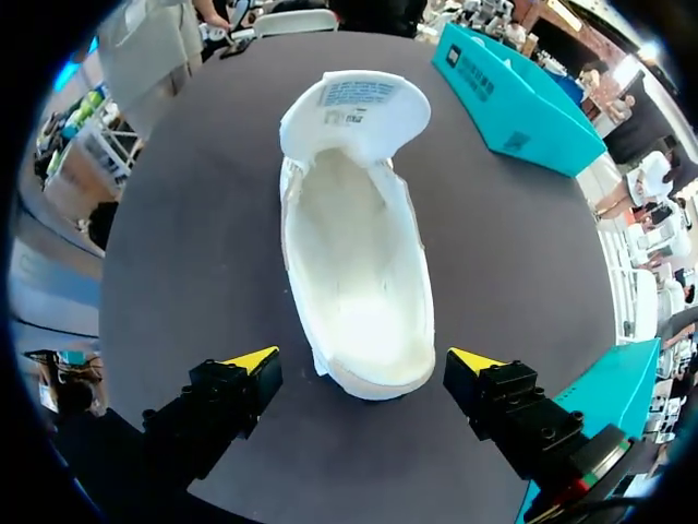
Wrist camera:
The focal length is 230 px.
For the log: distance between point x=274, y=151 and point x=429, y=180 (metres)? 0.204
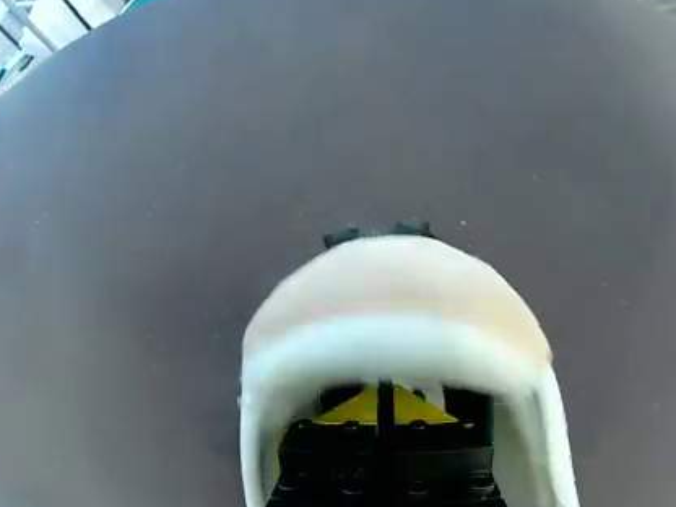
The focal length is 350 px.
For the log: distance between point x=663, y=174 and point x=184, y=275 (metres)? 0.302
